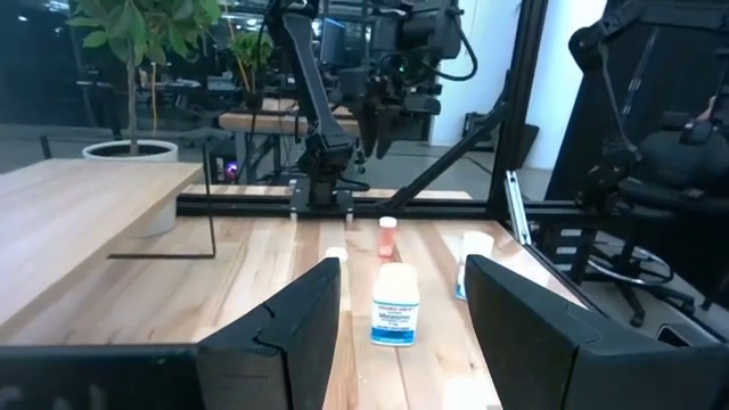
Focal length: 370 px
<question>closest to cam between pixel (425, 213) and pixel (677, 47)? Tell me briefly.</question>
<answer>Looks like pixel (425, 213).</answer>
<question>What's the camera's distance to pixel (209, 59), in meters? Tell me briefly.</question>
<answer>Estimated at 3.39 m.</answer>
<question>Is pixel (605, 254) more in the foreground than pixel (252, 341)?</question>
<answer>no</answer>
